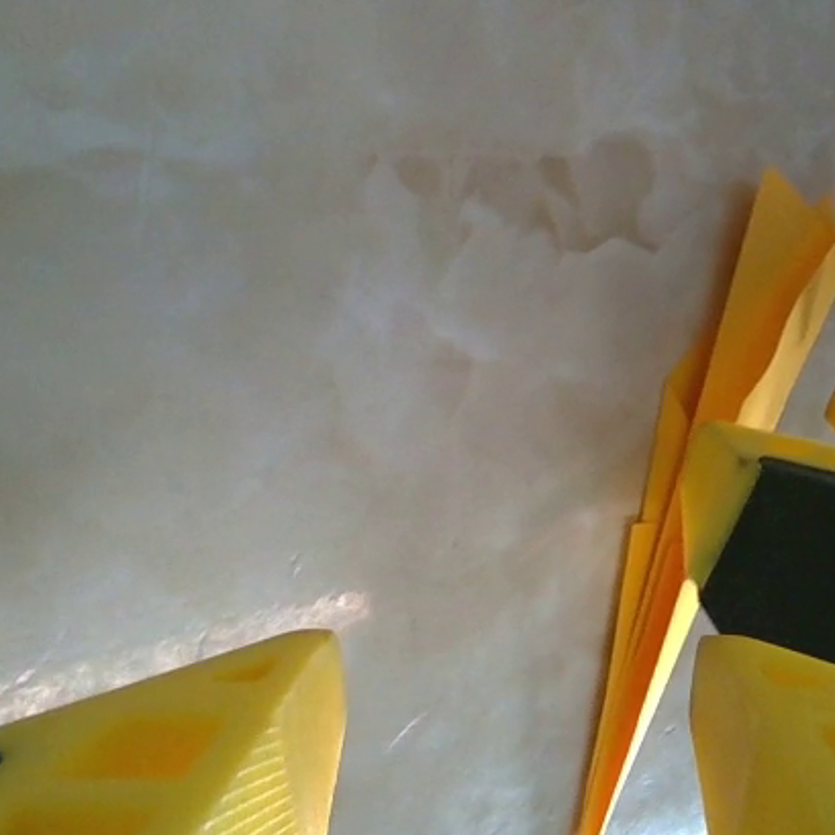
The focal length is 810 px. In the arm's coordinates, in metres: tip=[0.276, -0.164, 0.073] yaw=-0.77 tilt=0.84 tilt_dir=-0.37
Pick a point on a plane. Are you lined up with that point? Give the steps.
Plane: at (760, 323)
Where the gripper would land, going straight down: (259, 541)
Error right in the image ≈ 0.154 m
Error up in the image ≈ 0.029 m
Image right, in the arm's axes = (cos(yaw), sin(yaw)) = (cos(-0.77), sin(-0.77)) = (0.718, -0.696)
Image up, in the arm's axes = (-sin(yaw), cos(yaw)) = (0.696, 0.718)
Move = error right * image right + error up * image up = 0.154 * (0.718, -0.696) + 0.029 * (0.696, 0.718) = (0.131, -0.086) m
Target = tip + move = (0.276, -0.164) + (0.131, -0.086) = (0.407, -0.250) m
Distance to move = sqrt(0.131^2 + (-0.086)^2) = 0.157 m
Lined up (within 0.02 m)? 0.157 >= 0.02, so no
